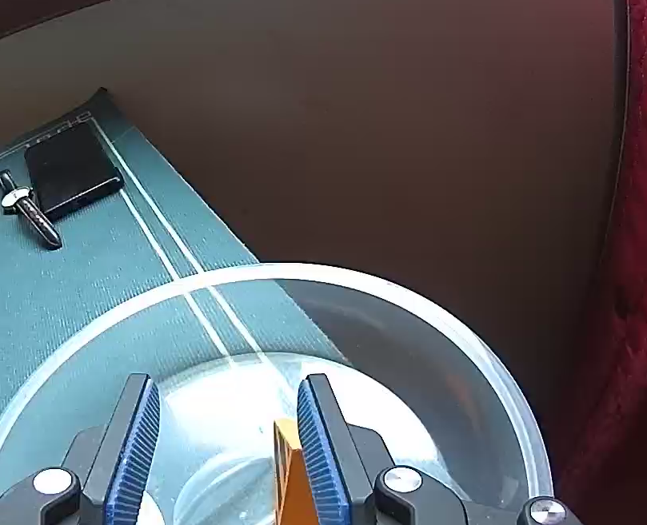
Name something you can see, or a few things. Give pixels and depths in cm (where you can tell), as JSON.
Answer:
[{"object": "orange block", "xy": [293, 488], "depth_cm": 15.8}, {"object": "clear bowl", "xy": [389, 288]}]

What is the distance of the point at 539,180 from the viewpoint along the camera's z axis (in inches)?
21.38

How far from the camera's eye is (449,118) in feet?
1.680

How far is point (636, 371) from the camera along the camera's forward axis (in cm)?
37.1

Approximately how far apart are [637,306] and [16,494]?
1.501 feet

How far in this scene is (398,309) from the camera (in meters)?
0.216

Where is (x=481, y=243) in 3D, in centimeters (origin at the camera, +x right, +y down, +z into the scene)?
(20.5, -2.4, 61.3)

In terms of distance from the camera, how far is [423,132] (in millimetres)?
527

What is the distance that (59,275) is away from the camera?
1.001 feet

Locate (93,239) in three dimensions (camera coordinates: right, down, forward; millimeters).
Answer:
(-166, -17, 330)

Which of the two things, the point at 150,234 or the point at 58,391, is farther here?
the point at 150,234

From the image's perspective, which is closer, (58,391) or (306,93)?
(58,391)

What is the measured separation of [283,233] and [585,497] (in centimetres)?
50.5

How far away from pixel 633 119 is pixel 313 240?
16.38 inches

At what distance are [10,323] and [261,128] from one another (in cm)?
36.0

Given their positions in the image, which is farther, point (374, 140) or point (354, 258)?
point (354, 258)

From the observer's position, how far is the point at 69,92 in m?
0.530

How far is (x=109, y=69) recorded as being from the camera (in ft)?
1.671
